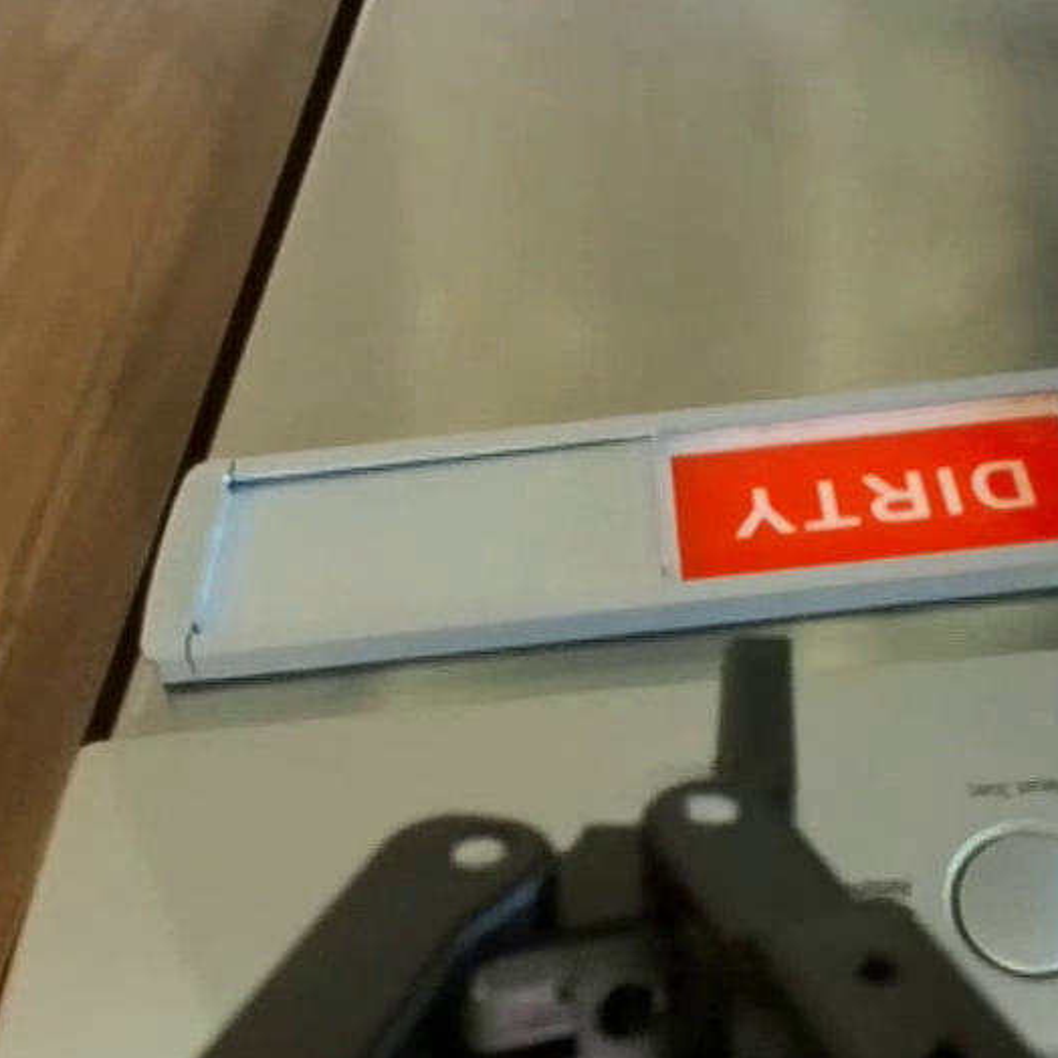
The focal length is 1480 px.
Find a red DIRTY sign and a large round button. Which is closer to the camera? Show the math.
Red DIRTY sign: at (893, 497), depth ≈ 26.7 cm
Large round button: at (1030, 901), depth ≈ 20.5 cm
Compare the depths: 20.5 < 26.7
Answer: large round button
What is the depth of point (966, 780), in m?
0.217
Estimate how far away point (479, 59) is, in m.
0.421
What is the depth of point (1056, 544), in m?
0.253
